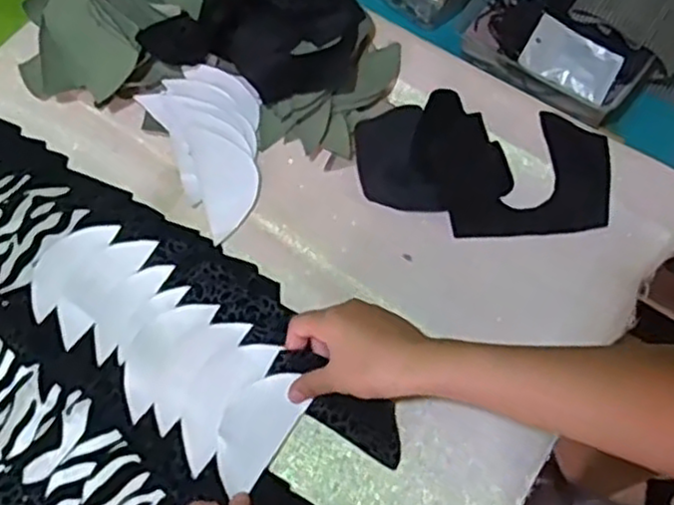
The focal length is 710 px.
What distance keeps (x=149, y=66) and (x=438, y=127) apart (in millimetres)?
265

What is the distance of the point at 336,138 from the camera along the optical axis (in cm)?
62.6

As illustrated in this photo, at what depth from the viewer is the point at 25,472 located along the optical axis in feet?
1.687

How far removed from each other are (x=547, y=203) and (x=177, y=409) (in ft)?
1.123

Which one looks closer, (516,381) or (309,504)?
(516,381)

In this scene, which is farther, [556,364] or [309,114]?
[309,114]

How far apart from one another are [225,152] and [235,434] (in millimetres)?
240

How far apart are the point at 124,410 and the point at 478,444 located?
0.853 feet

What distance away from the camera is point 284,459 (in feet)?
1.766

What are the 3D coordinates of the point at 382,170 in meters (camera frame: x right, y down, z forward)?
(0.039, -0.070, 0.605)

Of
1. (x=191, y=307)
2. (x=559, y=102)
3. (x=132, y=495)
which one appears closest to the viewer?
(x=132, y=495)

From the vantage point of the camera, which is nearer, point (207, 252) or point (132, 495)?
point (132, 495)

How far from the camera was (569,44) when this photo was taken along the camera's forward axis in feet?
2.447

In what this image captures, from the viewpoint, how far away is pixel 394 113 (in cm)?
63.6

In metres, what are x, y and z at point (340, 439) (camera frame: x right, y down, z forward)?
(0.002, 0.136, 0.541)

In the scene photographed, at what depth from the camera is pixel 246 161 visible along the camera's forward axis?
620 millimetres

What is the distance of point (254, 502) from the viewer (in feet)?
1.674

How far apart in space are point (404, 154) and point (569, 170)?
144mm

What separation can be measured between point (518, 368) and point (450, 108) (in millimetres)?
274

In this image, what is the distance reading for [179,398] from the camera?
0.538 meters

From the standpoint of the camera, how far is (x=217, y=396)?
1.772 ft

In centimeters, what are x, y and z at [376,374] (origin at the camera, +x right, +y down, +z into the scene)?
(2.6, 7.8, 47.8)

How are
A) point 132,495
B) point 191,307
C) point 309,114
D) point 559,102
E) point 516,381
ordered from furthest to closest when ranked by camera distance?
point 559,102 > point 309,114 > point 191,307 > point 132,495 > point 516,381
